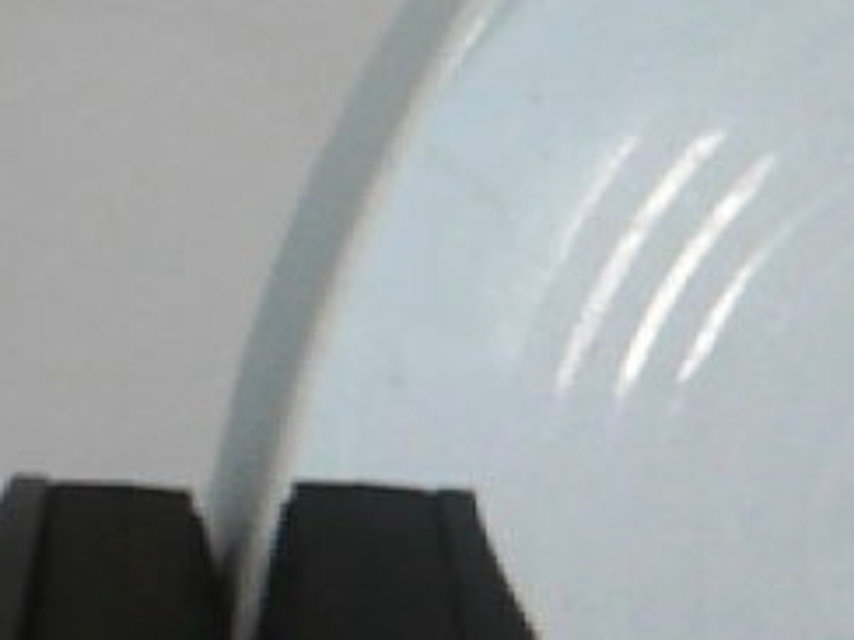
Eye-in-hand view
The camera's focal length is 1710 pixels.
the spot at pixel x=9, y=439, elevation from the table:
0.00 meters
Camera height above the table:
0.25 meters
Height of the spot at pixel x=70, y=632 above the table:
0.16 meters
